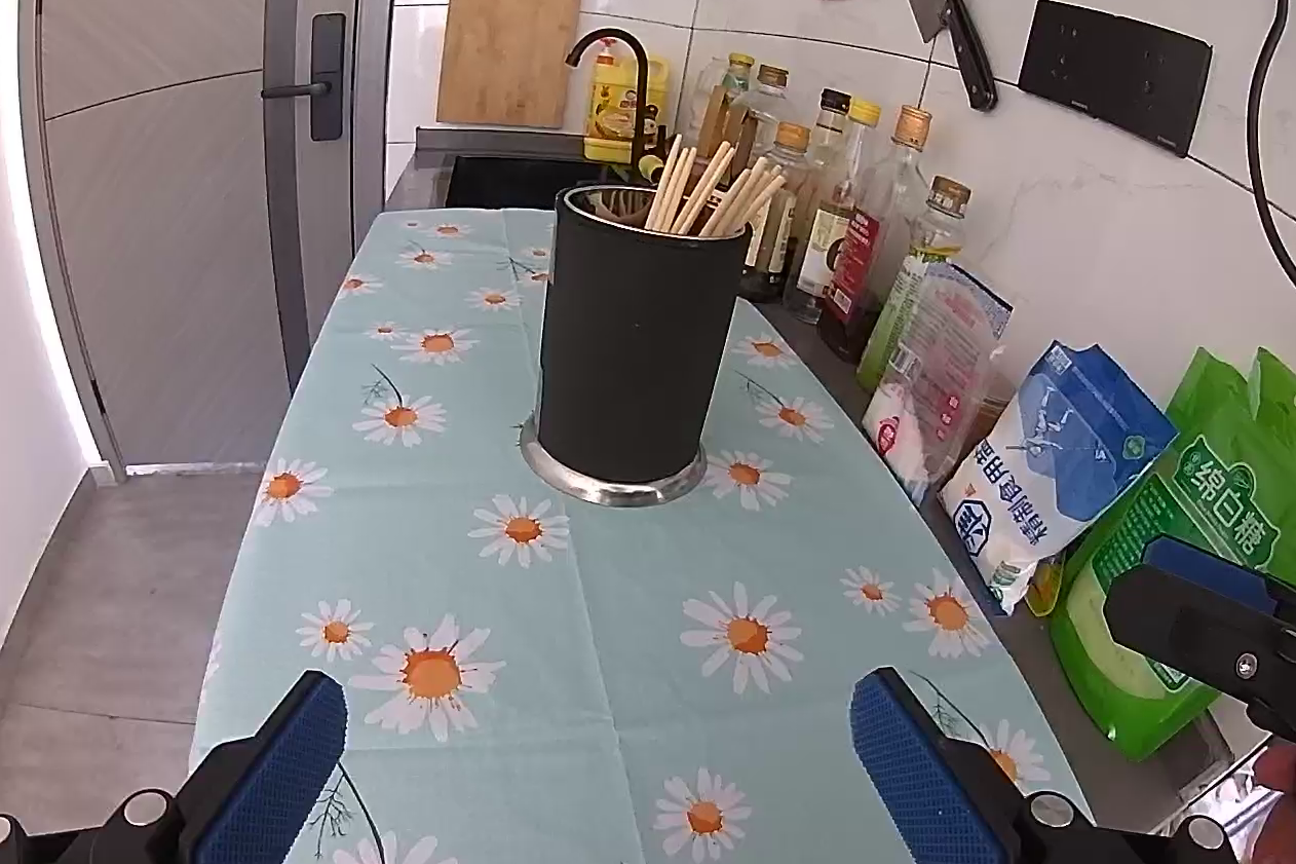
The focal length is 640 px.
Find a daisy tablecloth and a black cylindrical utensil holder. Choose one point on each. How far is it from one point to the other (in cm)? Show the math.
Daisy tablecloth: at (600, 634), depth ≈ 30.3 cm
Black cylindrical utensil holder: at (636, 346), depth ≈ 31.8 cm
Gap in the image plane ≈ 14.4 cm
Depth gap = 31.8 - 30.3 = 1.5 cm
Straight-line distance = sqrt(gap in the image plane^2 + depth gap^2) = sqrt(14.4^2 + 1.5^2) = 14.5 cm
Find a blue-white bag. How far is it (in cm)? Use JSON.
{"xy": [1053, 473], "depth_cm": 32.4}
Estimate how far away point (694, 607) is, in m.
0.323
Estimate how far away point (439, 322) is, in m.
0.524
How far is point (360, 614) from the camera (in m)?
0.290
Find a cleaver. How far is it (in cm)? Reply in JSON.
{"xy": [943, 12], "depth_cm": 39.3}
